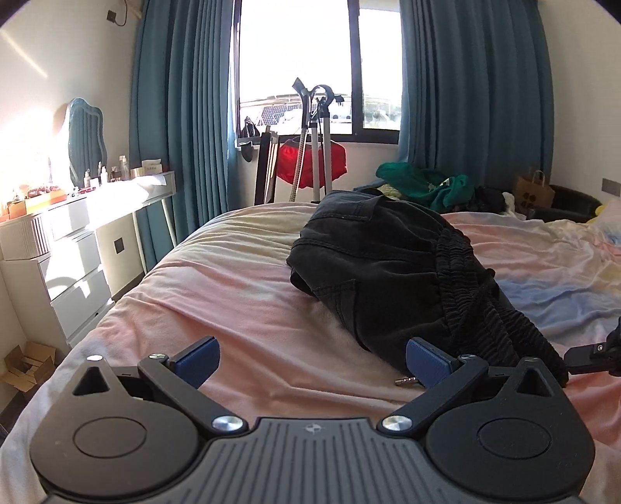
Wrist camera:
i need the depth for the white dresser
0.85 m.
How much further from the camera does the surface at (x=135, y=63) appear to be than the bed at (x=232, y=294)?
0.97 m.
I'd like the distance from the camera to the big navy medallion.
Not found.
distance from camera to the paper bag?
1.41 m.
